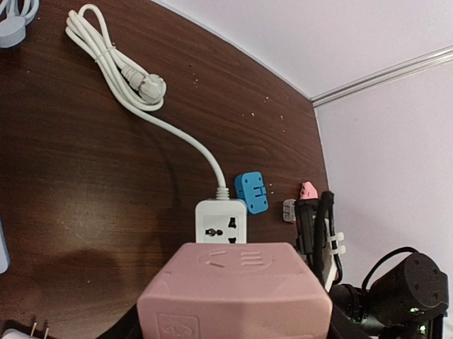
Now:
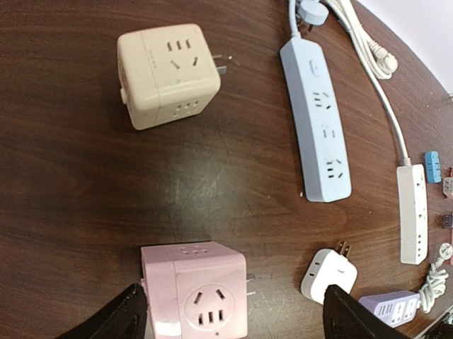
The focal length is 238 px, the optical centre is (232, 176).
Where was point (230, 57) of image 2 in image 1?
out of view
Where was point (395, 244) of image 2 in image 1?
hidden
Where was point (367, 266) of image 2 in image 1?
out of view
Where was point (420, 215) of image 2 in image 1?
hidden
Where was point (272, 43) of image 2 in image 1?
out of view
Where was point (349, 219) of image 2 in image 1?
[47, 293]
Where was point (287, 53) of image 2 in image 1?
out of view
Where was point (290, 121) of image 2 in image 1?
out of view
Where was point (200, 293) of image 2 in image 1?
out of view
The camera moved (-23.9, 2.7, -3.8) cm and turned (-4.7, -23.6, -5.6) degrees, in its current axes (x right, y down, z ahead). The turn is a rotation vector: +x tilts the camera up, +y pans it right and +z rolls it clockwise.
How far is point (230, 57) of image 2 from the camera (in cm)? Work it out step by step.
Match in image 1: out of view, so can't triangulate
Depth by eye ≈ 21.4 cm
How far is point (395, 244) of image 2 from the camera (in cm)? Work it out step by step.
Match in image 1: hidden, so can't triangulate
Depth by eye ≈ 29.9 cm
